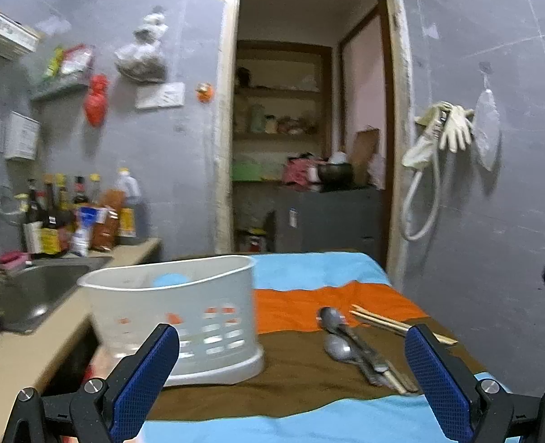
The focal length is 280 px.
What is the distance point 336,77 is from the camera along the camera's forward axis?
205.5 cm

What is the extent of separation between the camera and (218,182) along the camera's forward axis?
0.946 metres

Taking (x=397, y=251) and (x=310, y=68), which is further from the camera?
(x=310, y=68)

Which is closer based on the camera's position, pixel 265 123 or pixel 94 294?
pixel 94 294

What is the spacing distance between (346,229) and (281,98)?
1.394 meters

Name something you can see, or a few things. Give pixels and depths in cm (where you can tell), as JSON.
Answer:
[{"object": "white slotted utensil holder", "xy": [179, 318], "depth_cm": 23.6}, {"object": "open doorway", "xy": [310, 124], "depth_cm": 226.0}, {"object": "steel sink", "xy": [34, 291]}]

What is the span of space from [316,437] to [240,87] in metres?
2.302

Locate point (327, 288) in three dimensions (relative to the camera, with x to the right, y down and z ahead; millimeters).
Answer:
(107, 130, 523)

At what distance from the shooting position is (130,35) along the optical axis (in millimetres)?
783

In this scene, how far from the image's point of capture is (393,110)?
1046 millimetres

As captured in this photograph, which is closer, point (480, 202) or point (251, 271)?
point (251, 271)

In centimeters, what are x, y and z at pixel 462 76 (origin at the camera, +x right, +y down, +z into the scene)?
(68.9, -56.9, 75.5)

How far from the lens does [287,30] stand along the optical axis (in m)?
1.972

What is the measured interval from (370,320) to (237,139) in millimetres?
2043

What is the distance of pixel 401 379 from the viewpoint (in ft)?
0.805

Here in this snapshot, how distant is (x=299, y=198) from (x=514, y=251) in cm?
98.8

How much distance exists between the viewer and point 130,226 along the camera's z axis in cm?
81.6

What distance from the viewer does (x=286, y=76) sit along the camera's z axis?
2179 mm
